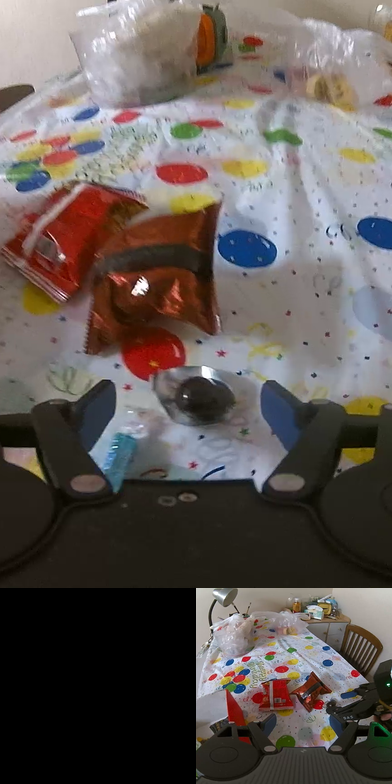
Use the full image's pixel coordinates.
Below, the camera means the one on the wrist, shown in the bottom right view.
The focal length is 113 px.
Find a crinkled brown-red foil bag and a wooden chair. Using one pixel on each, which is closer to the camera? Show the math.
Crinkled brown-red foil bag: at (312, 691), depth: about 31.5 cm
Wooden chair: at (360, 648), depth: about 99.0 cm
Compare the depths: 31.5 < 99.0
Answer: crinkled brown-red foil bag
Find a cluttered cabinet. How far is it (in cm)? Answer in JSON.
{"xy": [327, 624], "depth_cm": 86.5}
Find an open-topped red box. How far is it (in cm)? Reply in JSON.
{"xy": [235, 708], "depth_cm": 23.7}
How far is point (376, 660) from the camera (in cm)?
88.4
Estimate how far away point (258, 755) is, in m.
0.05
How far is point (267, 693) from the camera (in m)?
0.32
